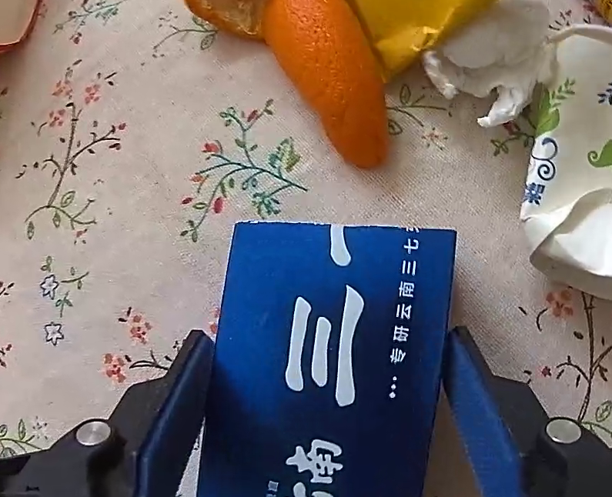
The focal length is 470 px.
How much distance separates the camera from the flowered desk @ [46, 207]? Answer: The depth of the flowered desk @ [46, 207] is 7.0 inches.
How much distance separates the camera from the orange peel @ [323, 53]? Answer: The depth of the orange peel @ [323, 53] is 5.8 inches.
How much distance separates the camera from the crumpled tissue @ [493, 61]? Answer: The depth of the crumpled tissue @ [493, 61] is 5.4 inches.
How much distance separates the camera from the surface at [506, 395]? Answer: The depth of the surface at [506, 395] is 3.4 inches.
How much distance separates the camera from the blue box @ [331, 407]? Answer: The depth of the blue box @ [331, 407] is 4.3 inches.
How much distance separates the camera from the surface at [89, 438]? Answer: The depth of the surface at [89, 438] is 3.0 inches.
